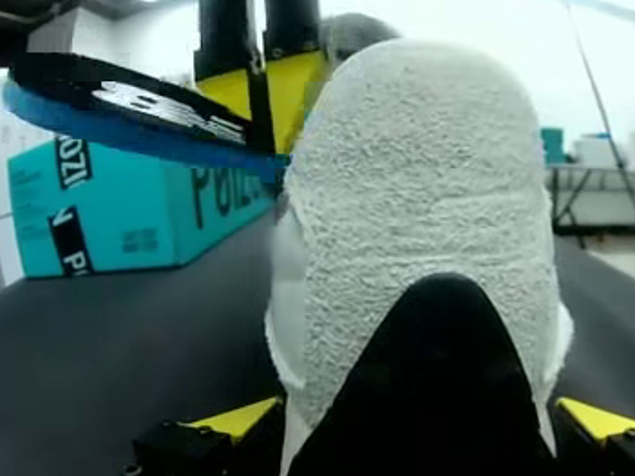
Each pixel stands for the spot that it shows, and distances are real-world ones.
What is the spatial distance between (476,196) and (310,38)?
0.091 meters

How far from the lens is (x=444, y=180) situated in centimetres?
8.3

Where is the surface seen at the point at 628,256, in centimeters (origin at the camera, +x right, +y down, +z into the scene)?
(249.2, 11.1, 235.0)

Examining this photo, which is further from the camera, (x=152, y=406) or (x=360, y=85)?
(x=152, y=406)

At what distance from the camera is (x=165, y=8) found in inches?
122.48

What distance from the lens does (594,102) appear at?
2.656 metres

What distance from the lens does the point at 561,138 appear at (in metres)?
2.451

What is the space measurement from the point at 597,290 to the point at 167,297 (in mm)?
331

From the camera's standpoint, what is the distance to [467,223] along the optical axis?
81mm

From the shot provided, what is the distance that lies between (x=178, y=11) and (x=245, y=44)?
3918mm

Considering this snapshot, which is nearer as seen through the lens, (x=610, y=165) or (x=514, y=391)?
(x=514, y=391)

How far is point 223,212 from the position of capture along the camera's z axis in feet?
1.583

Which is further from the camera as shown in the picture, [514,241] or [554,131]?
[554,131]

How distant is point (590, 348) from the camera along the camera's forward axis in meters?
0.149

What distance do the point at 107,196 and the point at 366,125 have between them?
36.3cm

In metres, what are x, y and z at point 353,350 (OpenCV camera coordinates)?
(0.008, 0.026, 0.085)

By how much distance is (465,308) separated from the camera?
0.242 ft
